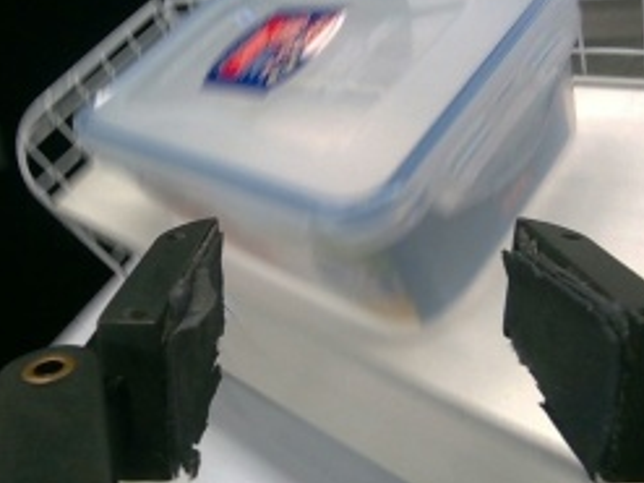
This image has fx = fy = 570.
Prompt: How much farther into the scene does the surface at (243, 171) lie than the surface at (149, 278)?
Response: 97 millimetres

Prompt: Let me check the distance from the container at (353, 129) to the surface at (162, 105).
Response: 103 millimetres

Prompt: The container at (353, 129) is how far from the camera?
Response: 168 millimetres

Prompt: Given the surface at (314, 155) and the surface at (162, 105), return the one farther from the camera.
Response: the surface at (162, 105)

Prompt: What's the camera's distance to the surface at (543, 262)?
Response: 93 millimetres

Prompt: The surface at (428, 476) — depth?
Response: 362 millimetres

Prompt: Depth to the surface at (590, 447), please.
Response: 81 millimetres

